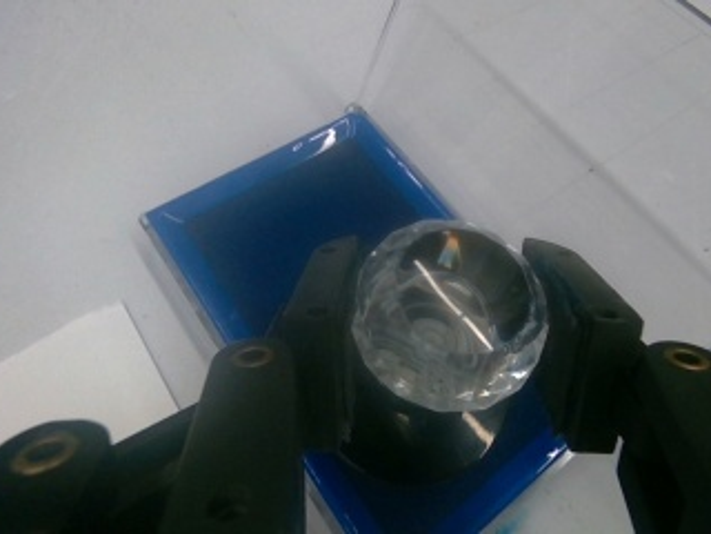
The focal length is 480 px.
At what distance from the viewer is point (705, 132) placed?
0.20 m

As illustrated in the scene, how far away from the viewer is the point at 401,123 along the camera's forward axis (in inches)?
7.84

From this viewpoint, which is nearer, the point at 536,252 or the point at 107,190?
the point at 536,252

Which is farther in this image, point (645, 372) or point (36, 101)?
point (36, 101)

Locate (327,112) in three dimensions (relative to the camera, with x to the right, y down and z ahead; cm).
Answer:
(-1.1, -6.4, 20.1)

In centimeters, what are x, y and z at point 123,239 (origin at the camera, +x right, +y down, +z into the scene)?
(-7.9, -1.0, 17.3)

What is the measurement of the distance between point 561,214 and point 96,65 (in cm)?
19.9

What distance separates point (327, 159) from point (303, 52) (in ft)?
0.24

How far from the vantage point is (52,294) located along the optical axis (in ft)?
0.54

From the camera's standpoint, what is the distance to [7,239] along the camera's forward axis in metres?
0.17

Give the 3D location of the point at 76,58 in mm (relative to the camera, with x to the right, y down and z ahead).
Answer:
(-115, -86, 210)

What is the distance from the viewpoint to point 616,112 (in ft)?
0.68

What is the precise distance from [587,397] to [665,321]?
11.1cm

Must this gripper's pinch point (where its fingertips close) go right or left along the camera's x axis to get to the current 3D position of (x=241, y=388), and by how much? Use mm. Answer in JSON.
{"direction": "left", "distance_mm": 35}

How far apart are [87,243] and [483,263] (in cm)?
14.1

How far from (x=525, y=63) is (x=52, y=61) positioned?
8.02 inches

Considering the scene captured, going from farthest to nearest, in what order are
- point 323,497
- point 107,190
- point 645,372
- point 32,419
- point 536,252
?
point 107,190
point 32,419
point 323,497
point 536,252
point 645,372

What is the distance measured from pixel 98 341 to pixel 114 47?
5.19 inches

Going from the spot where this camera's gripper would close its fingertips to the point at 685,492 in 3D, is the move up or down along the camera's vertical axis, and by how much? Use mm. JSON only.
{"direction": "down", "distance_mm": 18}

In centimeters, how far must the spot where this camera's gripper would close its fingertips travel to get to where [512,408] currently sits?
4.6

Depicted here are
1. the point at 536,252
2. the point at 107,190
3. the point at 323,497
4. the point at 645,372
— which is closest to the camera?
the point at 645,372

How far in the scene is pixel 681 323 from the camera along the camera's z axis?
16.1 cm

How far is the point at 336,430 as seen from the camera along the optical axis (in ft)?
0.27

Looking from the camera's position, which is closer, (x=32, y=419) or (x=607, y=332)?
(x=607, y=332)

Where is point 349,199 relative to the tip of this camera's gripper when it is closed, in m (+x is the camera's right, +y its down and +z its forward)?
(-0.021, -0.032, 0.054)

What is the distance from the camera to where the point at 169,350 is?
155mm

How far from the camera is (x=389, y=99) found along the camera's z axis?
20.5cm
